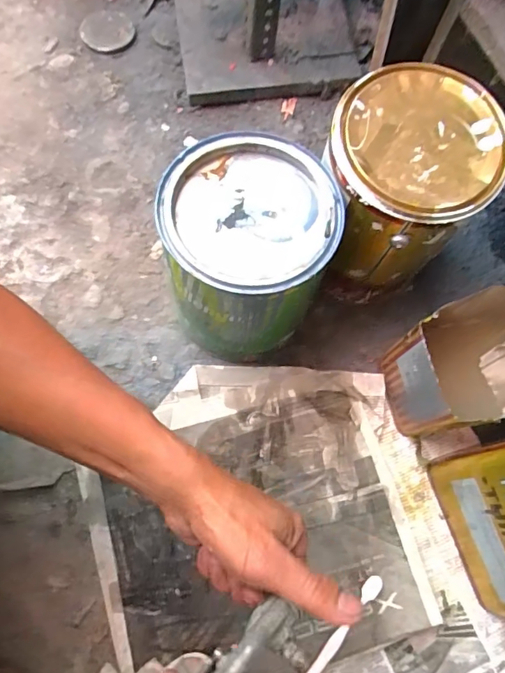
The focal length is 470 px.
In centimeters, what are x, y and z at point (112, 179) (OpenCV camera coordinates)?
(-19.1, -21.3, 65.5)

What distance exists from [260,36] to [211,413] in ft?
1.70

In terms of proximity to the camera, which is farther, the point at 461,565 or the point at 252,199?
the point at 461,565

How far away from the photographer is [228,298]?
41.5cm

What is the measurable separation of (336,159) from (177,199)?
147mm

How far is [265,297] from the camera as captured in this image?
1.319ft

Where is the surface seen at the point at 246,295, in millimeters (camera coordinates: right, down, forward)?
(-5, -34, 401)

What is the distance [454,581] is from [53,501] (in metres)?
0.45

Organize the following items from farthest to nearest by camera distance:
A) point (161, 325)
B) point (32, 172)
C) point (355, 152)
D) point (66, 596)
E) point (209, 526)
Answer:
point (32, 172) → point (161, 325) → point (66, 596) → point (355, 152) → point (209, 526)

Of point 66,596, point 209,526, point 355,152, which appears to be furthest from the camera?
point 66,596

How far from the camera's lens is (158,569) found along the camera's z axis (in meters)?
0.50

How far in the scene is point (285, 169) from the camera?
45.1 centimetres

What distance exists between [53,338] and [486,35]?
50.6cm

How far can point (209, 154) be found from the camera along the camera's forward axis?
437 mm

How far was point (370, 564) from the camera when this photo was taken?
506 mm

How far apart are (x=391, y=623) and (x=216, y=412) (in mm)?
289

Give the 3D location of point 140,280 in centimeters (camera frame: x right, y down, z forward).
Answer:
(-14.4, -7.2, 61.2)

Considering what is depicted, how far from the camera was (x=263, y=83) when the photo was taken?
0.69 m

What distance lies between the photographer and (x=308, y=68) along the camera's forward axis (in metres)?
0.70

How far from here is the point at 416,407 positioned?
0.50 meters

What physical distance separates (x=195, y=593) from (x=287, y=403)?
22.7cm

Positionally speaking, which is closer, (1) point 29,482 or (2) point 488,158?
(2) point 488,158

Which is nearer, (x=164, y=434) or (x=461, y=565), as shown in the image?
(x=164, y=434)
